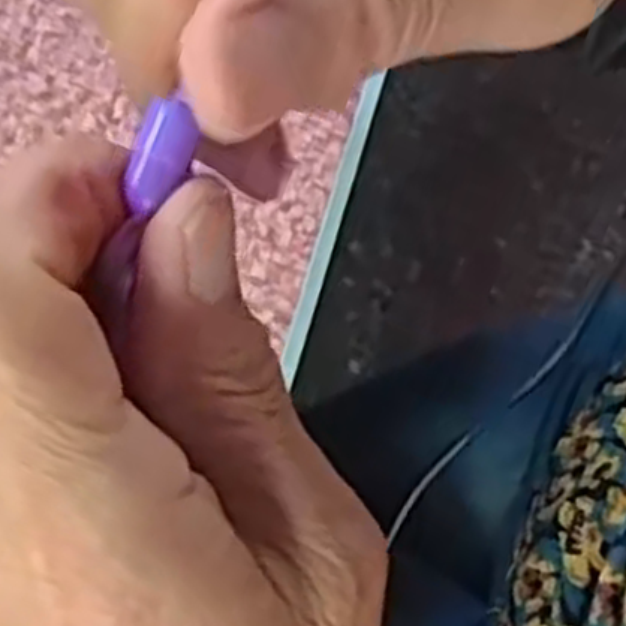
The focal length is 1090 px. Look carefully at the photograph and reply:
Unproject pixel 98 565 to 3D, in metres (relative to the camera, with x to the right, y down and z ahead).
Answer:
(-0.028, 0.032, 0.138)

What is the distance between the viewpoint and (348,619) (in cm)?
16.4

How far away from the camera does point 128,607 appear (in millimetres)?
139

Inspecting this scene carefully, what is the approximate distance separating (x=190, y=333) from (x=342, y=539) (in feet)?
0.132

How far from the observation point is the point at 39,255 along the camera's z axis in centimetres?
13.5

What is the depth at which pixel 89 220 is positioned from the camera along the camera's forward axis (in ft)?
0.478

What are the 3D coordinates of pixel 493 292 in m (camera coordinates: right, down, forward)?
(0.084, -0.009, 0.516)

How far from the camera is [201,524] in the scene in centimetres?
14.7

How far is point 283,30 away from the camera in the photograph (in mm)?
142

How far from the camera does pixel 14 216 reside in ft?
0.442

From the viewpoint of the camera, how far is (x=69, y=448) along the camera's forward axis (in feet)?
0.444

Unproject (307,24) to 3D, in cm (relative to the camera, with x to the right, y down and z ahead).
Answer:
(-0.1, -3.8, 14.5)

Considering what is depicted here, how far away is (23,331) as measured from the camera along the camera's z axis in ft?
0.434
